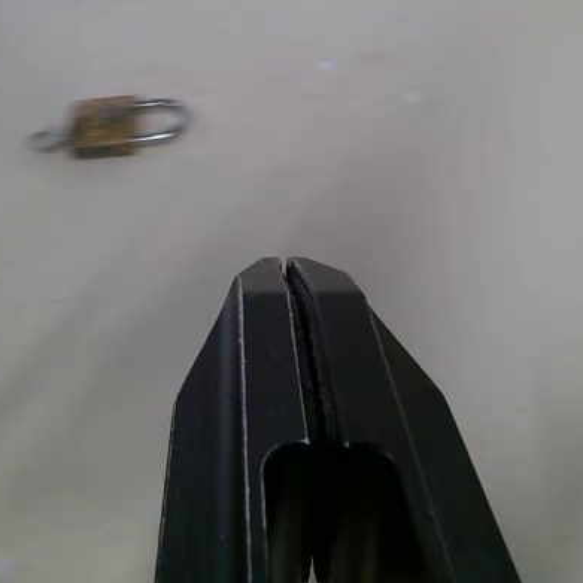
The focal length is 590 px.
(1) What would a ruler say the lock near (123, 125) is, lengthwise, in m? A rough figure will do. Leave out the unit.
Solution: 0.06
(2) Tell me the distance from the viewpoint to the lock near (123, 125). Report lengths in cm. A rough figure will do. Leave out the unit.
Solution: 21
